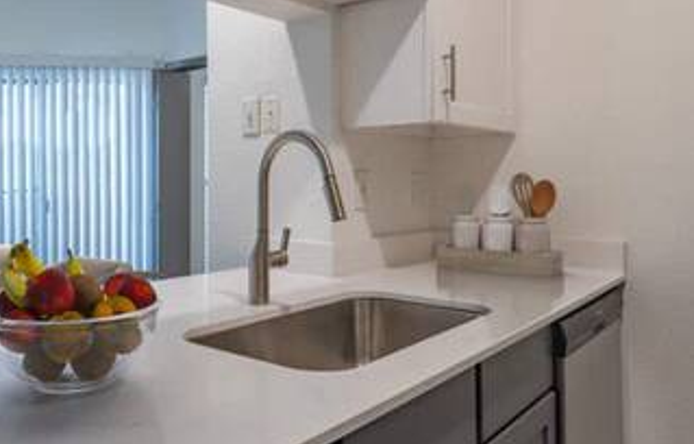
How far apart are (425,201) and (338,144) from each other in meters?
0.57

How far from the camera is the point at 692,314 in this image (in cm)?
190

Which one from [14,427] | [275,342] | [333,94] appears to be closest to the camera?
[14,427]

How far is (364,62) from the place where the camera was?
5.82ft

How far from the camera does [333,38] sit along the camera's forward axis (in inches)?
70.0

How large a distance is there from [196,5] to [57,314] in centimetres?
412

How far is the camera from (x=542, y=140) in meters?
2.10

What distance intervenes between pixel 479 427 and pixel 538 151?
1.20 meters

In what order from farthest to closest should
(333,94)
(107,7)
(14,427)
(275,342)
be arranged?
(107,7), (333,94), (275,342), (14,427)

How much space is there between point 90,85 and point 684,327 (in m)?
4.10

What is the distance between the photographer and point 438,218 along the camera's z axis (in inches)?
90.9

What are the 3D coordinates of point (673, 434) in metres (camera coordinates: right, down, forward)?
(0.88, 0.57, 1.94)

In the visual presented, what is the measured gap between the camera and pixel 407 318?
1.58 metres

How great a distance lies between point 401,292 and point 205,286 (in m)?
0.48

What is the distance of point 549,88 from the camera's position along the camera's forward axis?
2.08 m

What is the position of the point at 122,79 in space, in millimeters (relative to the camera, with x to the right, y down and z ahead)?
(-1711, -1086, 4631)

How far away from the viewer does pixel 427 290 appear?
1.63m

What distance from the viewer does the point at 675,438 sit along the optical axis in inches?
76.4

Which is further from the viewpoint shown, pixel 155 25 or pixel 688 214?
pixel 155 25

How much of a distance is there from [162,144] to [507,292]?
3.71m

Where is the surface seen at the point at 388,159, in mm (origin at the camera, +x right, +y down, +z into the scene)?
(123, -201, 2054)

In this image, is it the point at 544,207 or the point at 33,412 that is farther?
the point at 544,207

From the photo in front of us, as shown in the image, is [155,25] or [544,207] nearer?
[544,207]
